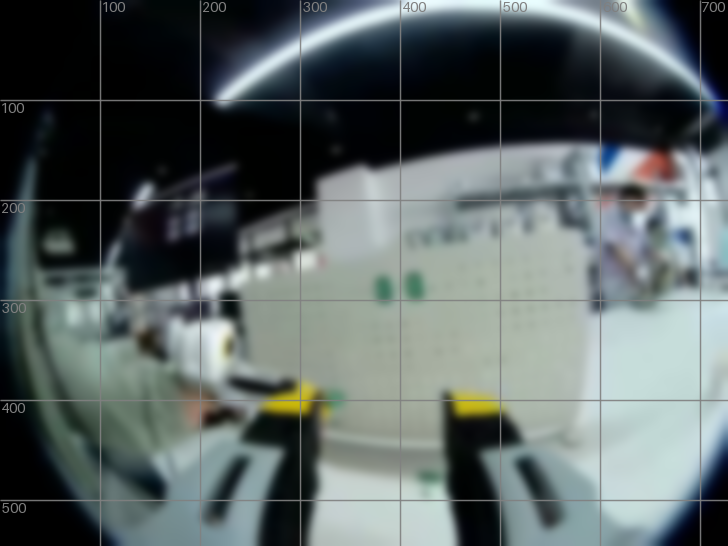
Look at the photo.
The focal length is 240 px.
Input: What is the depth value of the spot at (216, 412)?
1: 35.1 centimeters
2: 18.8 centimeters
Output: 2
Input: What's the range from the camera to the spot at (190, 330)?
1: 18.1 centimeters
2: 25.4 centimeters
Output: 1
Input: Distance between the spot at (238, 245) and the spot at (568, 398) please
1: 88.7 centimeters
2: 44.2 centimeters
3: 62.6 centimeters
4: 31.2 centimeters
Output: 1
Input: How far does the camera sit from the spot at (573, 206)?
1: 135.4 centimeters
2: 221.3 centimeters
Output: 2
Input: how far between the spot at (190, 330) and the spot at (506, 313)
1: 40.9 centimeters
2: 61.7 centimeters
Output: 1
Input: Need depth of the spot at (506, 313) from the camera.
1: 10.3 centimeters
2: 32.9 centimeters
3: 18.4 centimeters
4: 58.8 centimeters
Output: 2
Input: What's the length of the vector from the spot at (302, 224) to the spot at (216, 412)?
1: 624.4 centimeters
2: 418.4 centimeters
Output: 2
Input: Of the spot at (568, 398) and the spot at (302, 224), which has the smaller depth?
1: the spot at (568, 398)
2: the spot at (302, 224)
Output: 1
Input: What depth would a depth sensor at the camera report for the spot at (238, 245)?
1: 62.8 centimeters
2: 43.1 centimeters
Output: 1
